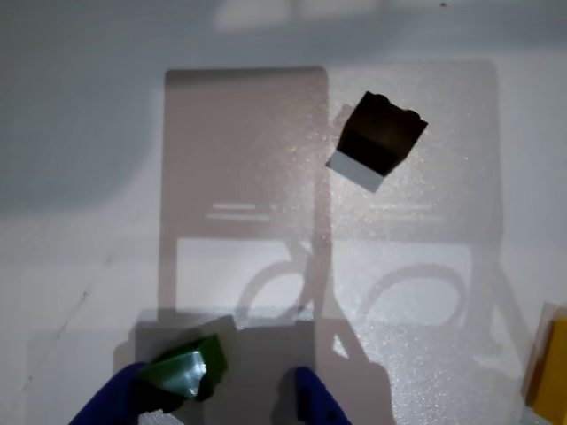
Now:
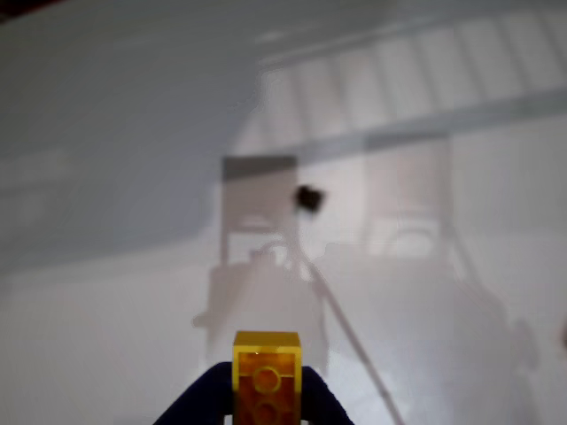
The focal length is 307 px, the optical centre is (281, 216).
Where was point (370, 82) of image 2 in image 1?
out of view
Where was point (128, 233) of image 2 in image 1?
out of view
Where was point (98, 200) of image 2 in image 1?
out of view
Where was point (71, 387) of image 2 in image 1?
out of view
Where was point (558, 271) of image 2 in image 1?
out of view
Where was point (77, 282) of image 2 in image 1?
out of view
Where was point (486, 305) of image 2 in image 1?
out of view
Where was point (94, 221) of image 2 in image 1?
out of view
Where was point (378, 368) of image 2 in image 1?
out of view
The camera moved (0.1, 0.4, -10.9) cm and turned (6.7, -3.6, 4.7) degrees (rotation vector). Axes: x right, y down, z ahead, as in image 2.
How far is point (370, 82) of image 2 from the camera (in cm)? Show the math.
Same point in image 1: out of view, so can't triangulate
Estimated depth ≈ 21.8 cm
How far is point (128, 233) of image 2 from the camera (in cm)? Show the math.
Same point in image 1: out of view, so can't triangulate
Estimated depth ≈ 23.7 cm
